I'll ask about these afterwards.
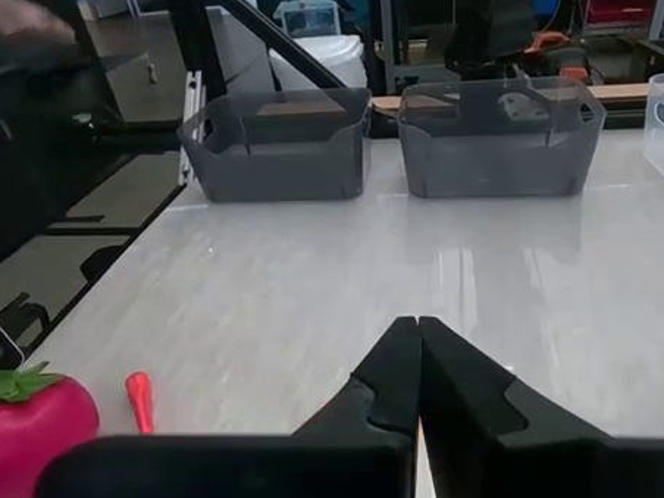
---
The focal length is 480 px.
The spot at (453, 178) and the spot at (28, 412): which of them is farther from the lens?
spot at (453, 178)
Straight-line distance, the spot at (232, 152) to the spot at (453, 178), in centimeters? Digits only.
29.6
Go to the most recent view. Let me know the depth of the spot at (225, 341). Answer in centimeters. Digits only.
35.8
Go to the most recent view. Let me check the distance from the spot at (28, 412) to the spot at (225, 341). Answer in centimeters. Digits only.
13.3
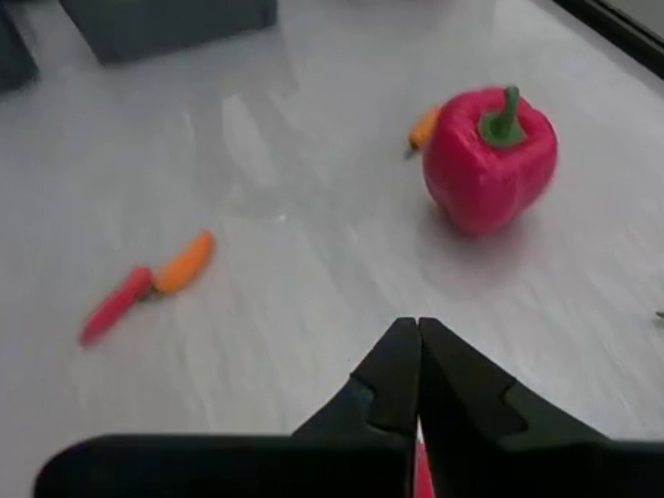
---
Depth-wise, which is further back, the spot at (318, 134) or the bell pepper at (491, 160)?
spot at (318, 134)
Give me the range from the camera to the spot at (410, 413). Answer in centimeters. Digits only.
6.2
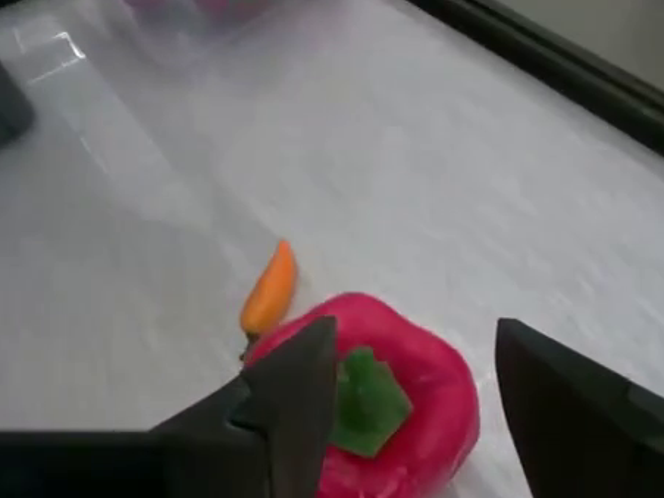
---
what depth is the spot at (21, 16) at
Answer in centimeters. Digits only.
41.4
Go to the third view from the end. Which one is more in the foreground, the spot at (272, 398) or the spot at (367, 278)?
spot at (272, 398)
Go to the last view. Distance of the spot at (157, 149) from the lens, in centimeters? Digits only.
30.9
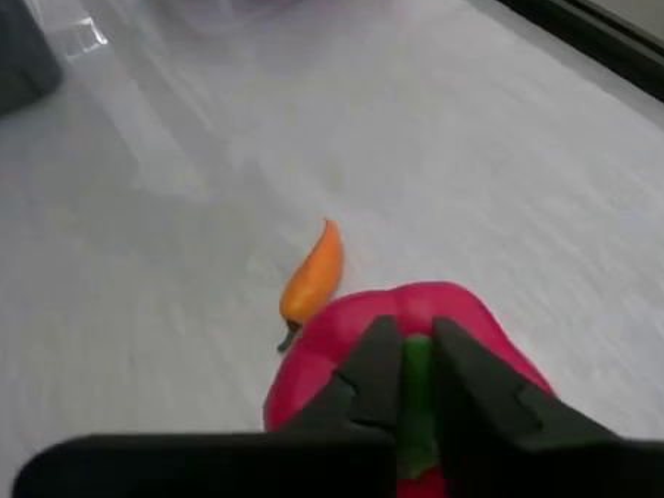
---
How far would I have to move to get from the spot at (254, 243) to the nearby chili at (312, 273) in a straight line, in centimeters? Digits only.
4.0
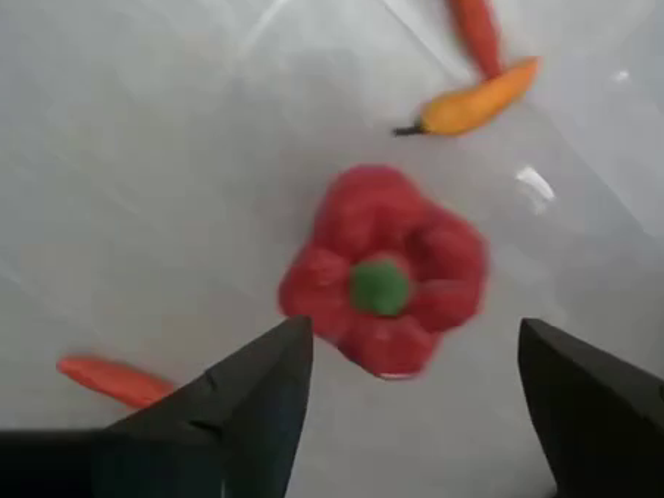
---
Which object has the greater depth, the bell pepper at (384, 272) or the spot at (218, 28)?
spot at (218, 28)
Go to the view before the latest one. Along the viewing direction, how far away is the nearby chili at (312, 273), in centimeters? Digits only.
20.3
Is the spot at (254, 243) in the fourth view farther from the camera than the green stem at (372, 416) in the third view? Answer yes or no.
yes
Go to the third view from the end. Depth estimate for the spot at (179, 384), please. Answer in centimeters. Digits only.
22.4
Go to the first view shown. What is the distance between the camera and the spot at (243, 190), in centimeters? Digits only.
52.0
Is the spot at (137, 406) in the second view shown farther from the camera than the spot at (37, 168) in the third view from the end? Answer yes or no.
no
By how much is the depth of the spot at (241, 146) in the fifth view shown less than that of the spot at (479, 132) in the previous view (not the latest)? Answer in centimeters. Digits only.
4.7
